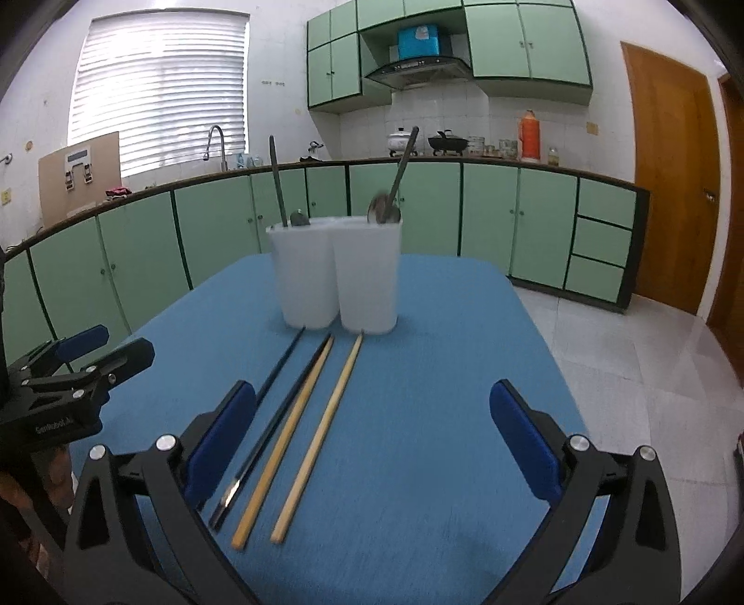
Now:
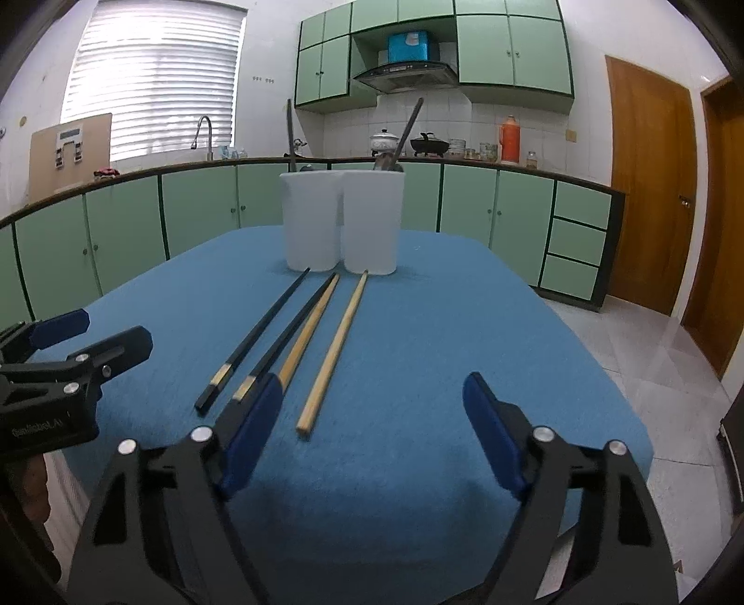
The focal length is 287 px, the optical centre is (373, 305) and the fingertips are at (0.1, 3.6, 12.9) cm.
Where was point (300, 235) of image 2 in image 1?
[293, 291]
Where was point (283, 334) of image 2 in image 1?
[267, 430]
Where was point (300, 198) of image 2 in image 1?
[289, 257]
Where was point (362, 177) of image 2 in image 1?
[352, 234]
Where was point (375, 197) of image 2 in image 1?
[366, 253]
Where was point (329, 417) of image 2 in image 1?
[302, 529]
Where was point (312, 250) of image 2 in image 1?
[307, 307]
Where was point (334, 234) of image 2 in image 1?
[329, 289]
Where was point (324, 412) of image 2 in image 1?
[297, 523]
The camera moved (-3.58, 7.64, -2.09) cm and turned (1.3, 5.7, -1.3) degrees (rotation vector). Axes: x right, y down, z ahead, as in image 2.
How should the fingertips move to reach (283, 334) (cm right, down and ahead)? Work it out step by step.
In image 1: (267, 430)
Lens distortion: too large to triangulate
Depth ≈ 20.6 cm
Right of the camera ≈ -6.7 cm
Down from the camera ≈ 2.2 cm
From the fingertips = (right, down, depth) - fingertips = (-6.7, 2.2, 20.6) - (0.1, 3.6, 12.9) = (-6.8, -1.4, 7.7) cm
Between the fingers? no
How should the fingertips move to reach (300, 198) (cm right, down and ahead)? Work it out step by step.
In image 1: (289, 257)
Lens distortion: too large to triangulate
Depth ≈ 31.1 cm
Right of the camera ≈ -8.6 cm
Down from the camera ≈ -12.6 cm
From the fingertips = (right, down, depth) - fingertips = (-8.6, -12.6, 31.1) - (0.1, 3.6, 12.9) = (-8.7, -16.2, 18.2) cm
Between the fingers? no
